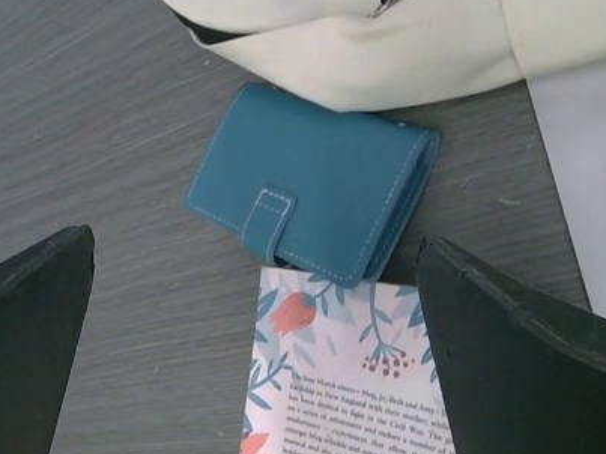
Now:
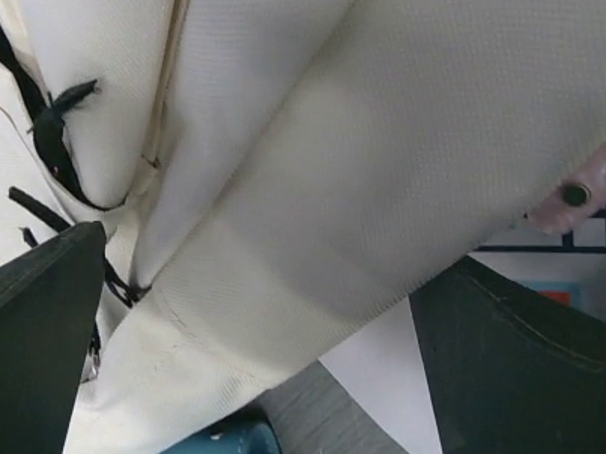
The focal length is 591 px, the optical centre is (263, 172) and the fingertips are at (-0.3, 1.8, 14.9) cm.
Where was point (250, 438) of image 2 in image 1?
[428, 138]
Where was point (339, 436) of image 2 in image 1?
[493, 173]
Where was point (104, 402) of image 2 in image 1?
[370, 35]
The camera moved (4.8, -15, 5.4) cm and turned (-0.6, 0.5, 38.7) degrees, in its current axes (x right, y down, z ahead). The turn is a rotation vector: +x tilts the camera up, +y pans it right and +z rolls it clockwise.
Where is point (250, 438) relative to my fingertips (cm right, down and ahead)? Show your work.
Match in image 1: (428, 138)
Lens distortion: small
Corrected for the turn = (428, 138) rotated by (0.6, -0.5, -38.7) degrees = (364, 38)
Parallax in y = 38 - 438 = -400 px
Pixels from centre = 38 - 172 = -134 px
Depth = (focal length × move down - pixels from centre × move ahead) / parallax = (591 × (-15) - (-134) × 5.4) / (-400) = (-8865 - (-723.6)) / (-400) = -8141.4 / (-400) = 20.4 cm
Right of the camera = (x - centre x) × depth / focal length = (250 - 263) × 20.4 / 591 = -0.4 cm
Down from the camera = (y - centre y) × depth / focal length = (438 - 172) × 20.4 / 591 = 9.2 cm
Offset = (right, down, depth) - fingertips = (-0.4, 9.2, 20.4) - (-0.3, 1.8, 14.9) = (-0.1, 7.4, 5.5) cm
Would closing now pinch that exact spot? no
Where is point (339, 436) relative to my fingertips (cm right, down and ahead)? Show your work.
Match in image 1: (493, 173)
Lens distortion: small
Corrected for the turn = (493, 173) rotated by (0.6, -0.5, -38.7) degrees = (436, 25)
Parallax in y = 25 - 436 = -411 px
Pixels from centre = 25 - 172 = -147 px
Depth = (focal length × move down - pixels from centre × move ahead) / parallax = (591 × (-15) - (-147) × 5.4) / (-411) = (-8865 - (-793.8)) / (-411) = -8071.2 / (-411) = 19.6 cm
Right of the camera = (x - centre x) × depth / focal length = (339 - 263) × 19.6 / 591 = 2.5 cm
Down from the camera = (y - centre y) × depth / focal length = (436 - 172) × 19.6 / 591 = 8.8 cm
Offset = (right, down, depth) - fingertips = (2.5, 8.8, 19.6) - (-0.3, 1.8, 14.9) = (2.8, 7.0, 4.7) cm
Would closing now pinch that exact spot? no
